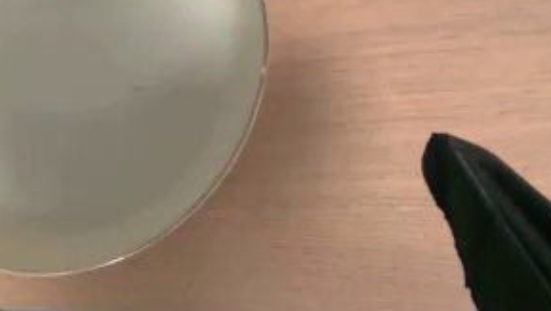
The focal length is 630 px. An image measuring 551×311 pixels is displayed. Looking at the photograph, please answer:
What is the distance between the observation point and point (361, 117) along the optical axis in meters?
0.210

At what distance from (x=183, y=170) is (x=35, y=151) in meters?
0.055

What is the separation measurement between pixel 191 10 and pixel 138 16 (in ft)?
0.065

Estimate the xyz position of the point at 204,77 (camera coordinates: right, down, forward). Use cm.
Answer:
(-2.5, -2.7, 21.6)

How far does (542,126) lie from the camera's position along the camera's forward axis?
20.6 cm

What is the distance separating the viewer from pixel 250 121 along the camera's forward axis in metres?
0.192

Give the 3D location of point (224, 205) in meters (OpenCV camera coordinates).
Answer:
(-0.017, 0.016, 0.203)

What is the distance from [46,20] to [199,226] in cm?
10.0

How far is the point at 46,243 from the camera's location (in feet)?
0.644

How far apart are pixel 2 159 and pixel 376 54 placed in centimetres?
13.3

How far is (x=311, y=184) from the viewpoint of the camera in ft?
0.669

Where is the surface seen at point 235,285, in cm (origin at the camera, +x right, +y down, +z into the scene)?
(-1.3, 4.0, 19.6)

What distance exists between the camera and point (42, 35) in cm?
22.5

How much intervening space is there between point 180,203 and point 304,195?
0.039m

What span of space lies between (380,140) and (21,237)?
0.395 feet

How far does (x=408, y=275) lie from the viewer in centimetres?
19.4

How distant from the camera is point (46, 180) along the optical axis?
0.208m

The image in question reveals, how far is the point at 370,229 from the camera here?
199 mm
